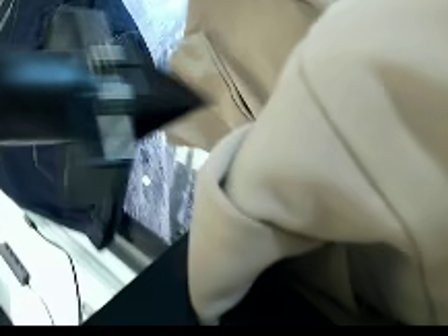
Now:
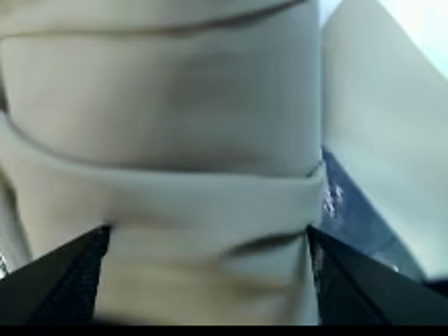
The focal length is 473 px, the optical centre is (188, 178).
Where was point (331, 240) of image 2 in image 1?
on the gripper
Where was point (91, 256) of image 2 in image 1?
on the gripper
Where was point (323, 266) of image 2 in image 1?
on the gripper
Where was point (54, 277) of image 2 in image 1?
on the gripper
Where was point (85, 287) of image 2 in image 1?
on the gripper
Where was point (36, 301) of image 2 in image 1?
on the gripper
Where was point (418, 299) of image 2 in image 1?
on the gripper
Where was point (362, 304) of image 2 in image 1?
on the gripper
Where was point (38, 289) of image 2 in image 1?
on the gripper
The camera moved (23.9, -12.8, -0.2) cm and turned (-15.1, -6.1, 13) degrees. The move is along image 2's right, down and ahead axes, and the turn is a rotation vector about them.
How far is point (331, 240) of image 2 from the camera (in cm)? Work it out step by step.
Same point in image 1: it moves with the camera, so can't triangulate
Depth by eye: about 15.3 cm
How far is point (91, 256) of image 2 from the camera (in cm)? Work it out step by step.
Same point in image 1: it moves with the camera, so can't triangulate
Depth by eye: about 15.0 cm
